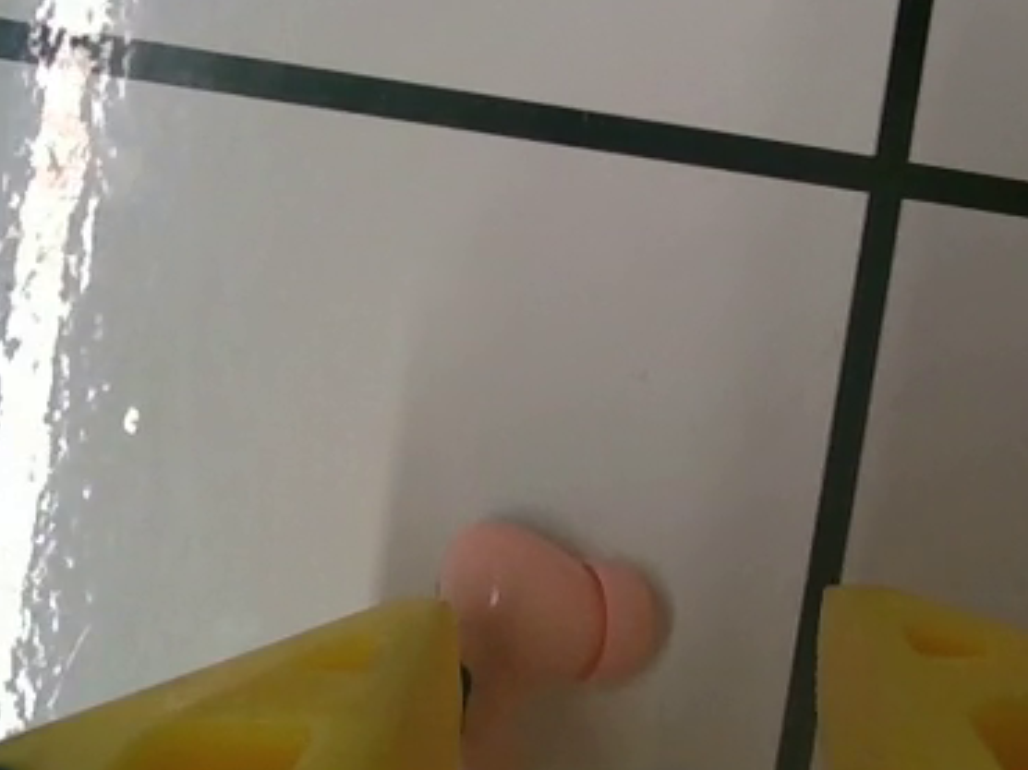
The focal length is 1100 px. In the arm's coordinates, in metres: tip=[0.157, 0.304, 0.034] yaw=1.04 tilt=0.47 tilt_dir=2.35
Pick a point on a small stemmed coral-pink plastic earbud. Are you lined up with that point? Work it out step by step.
Small stemmed coral-pink plastic earbud: at (547, 616)
Where the gripper would land: (607, 573)
Offset right in the picture ≈ -0.006 m
Offset up in the picture ≈ -0.004 m
Picture right, in the arm's axes = (cos(yaw), sin(yaw)) = (cos(1.04), sin(1.04)) = (0.506, 0.862)
Picture up, in the arm's axes = (-sin(yaw), cos(yaw)) = (-0.862, 0.506)
Move = offset right × picture right + offset up × picture up = -0.006 × (0.506, 0.862) + (-0.004) × (-0.862, 0.506) = (0.000, -0.007) m
New position = tip + move = (0.157, 0.304) + (0.000, -0.007) = (0.157, 0.297) m
Length of the move = √(0.000² + (-0.007)²) = 0.007 m
Lined up (within 0.02 m)? 0.007 < 0.02, so yes
